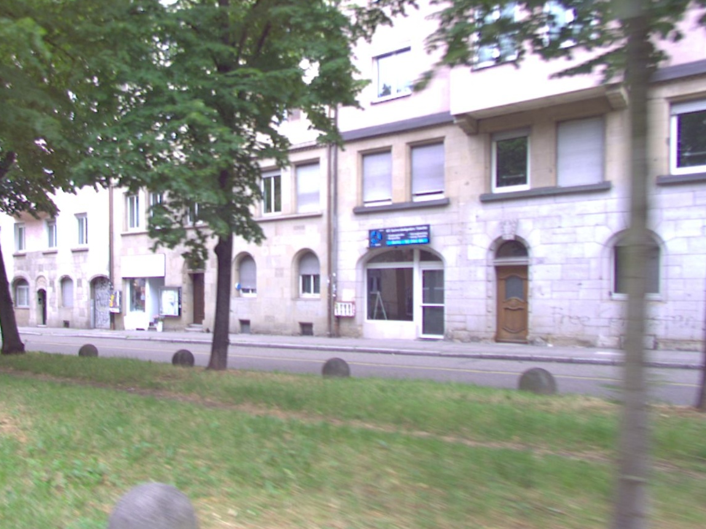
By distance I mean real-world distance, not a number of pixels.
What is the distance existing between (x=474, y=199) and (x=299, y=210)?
6639 millimetres

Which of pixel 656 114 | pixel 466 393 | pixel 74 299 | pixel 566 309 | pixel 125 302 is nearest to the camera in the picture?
pixel 656 114

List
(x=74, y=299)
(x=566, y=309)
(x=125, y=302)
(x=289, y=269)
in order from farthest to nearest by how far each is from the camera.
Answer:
(x=74, y=299), (x=125, y=302), (x=289, y=269), (x=566, y=309)

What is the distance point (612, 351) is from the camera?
1609 centimetres

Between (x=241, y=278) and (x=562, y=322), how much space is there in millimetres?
12286

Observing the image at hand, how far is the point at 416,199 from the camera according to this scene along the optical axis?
66.7ft

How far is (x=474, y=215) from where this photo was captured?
62.5 ft

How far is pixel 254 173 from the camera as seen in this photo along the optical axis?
32.4 ft

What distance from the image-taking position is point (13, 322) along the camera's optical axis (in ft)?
48.3

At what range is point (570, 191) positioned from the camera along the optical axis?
17648 mm

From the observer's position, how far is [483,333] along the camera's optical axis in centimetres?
1878

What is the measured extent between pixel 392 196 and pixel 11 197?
11541mm

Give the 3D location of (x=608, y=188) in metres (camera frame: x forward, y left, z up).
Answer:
(17.16, -6.49, 1.88)

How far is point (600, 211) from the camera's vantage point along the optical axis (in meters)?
17.2

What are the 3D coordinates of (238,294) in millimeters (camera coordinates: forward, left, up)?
(24570, 4666, -1186)

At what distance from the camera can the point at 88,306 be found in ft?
99.2

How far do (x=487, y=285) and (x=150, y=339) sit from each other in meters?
13.0

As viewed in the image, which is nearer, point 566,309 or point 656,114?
point 656,114

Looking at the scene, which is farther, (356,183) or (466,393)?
(356,183)

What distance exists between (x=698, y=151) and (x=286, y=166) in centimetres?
1564

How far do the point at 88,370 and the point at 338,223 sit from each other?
12.1 m

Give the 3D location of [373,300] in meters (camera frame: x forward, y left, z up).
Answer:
(21.34, -0.64, -1.21)

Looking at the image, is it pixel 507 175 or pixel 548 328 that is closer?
pixel 548 328
